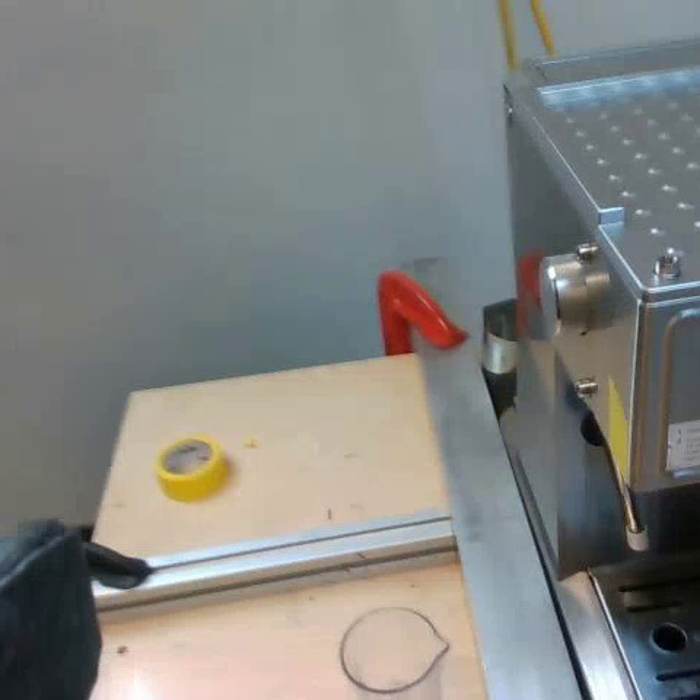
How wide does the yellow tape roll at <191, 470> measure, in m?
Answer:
About 0.055 m.
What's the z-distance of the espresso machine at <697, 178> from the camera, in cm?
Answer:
About 37.9 cm.
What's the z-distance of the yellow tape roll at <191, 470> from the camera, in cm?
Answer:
About 73.0 cm.
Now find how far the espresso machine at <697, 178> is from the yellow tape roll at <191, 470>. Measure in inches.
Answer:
About 19.5 in.
